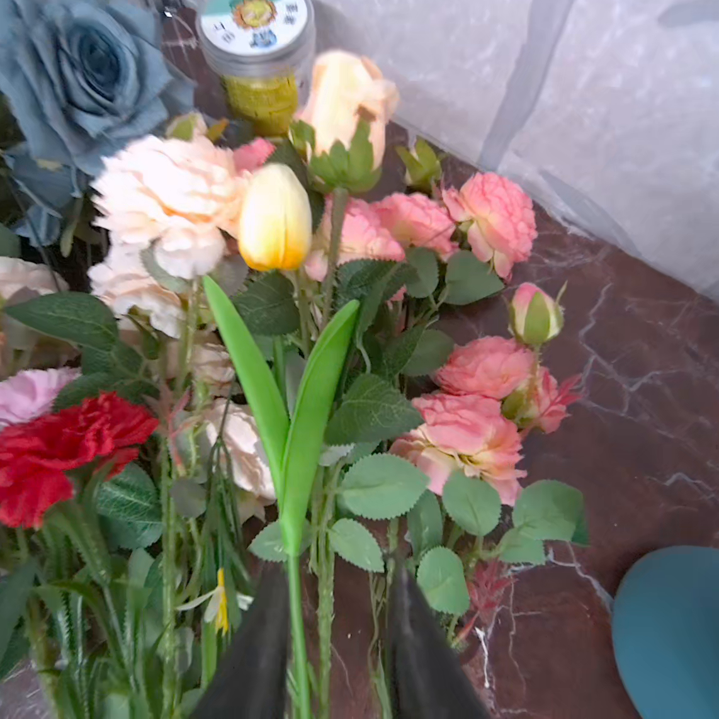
<question>If a visual-servo error is the jar near (256,49)'s pixel position minus the pink flowers near (465,435)'s, does the x part of that error point left or right?</question>
<answer>Left</answer>
<question>If this photo were mirrored by mistake, on which side of the jar near (256,49) would the pink flowers near (465,435) appear, right or left?</question>
<answer>Left</answer>
